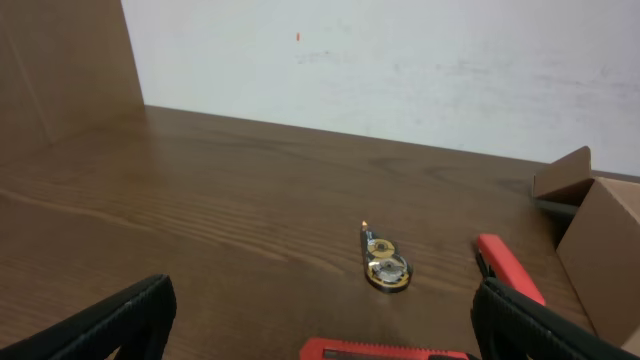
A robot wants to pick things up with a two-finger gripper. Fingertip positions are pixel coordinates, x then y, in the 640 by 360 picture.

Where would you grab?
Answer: [[353, 259], [419, 262]]

